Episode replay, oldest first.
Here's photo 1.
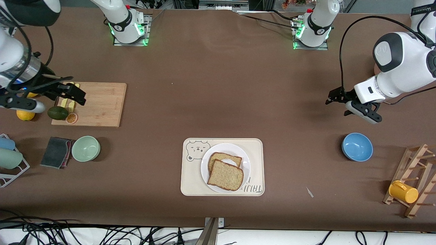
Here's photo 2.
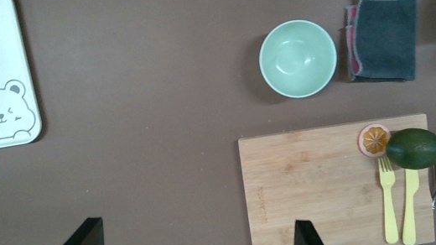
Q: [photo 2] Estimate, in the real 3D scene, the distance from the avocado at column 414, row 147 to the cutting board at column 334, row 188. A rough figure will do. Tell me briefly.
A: Best guess: 145 millimetres.
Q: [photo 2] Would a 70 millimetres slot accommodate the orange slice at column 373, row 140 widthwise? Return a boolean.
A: true
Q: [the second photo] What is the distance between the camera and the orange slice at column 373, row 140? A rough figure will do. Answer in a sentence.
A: It's 554 millimetres away.
